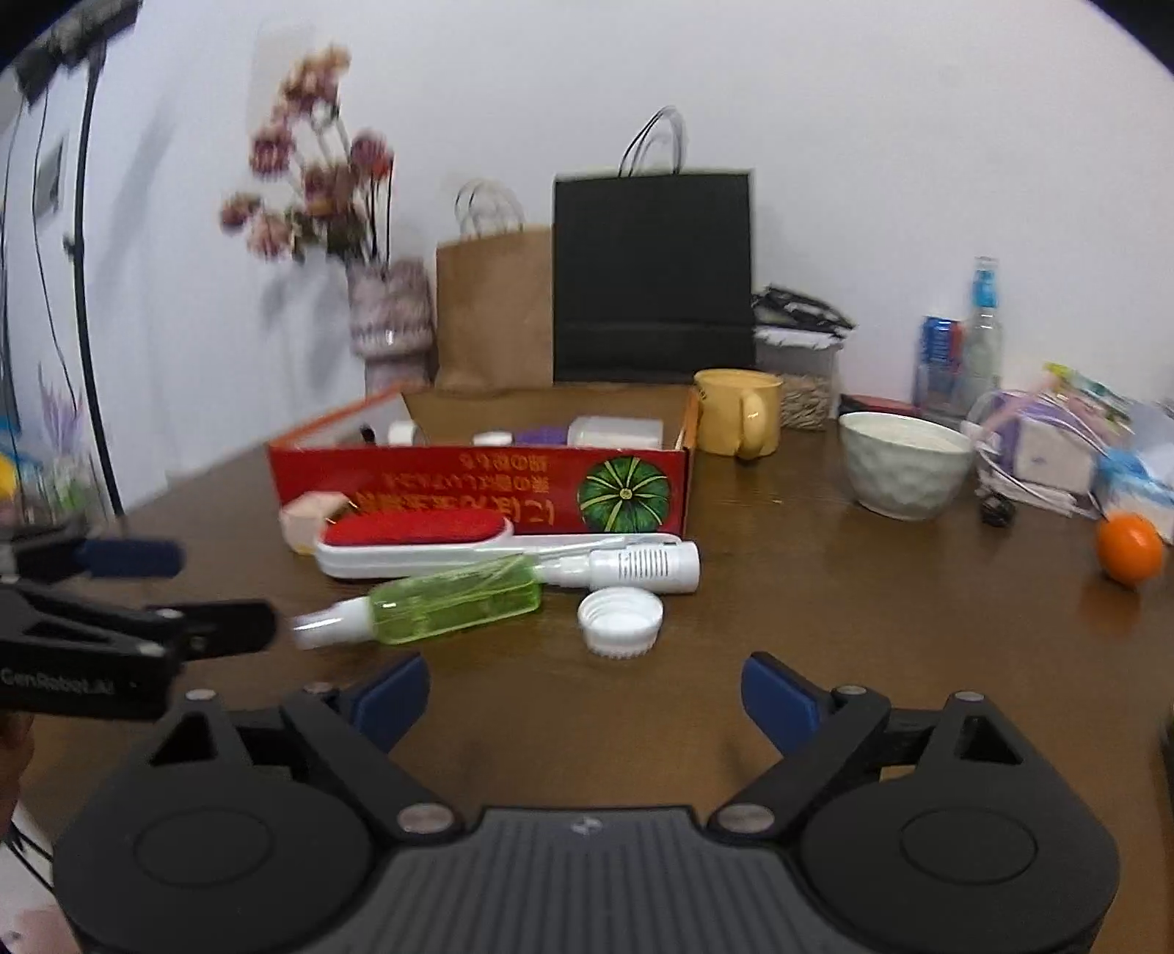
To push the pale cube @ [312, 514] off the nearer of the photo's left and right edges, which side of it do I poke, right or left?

right

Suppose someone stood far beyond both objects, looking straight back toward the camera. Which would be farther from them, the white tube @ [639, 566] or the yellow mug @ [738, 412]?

the white tube

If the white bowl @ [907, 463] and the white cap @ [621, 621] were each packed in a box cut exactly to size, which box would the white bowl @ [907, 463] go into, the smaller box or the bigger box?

the bigger box

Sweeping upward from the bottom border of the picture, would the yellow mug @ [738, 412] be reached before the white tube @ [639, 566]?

no

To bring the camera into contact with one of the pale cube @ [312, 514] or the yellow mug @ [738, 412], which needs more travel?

the yellow mug

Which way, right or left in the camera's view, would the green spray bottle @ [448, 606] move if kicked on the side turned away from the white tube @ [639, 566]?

right

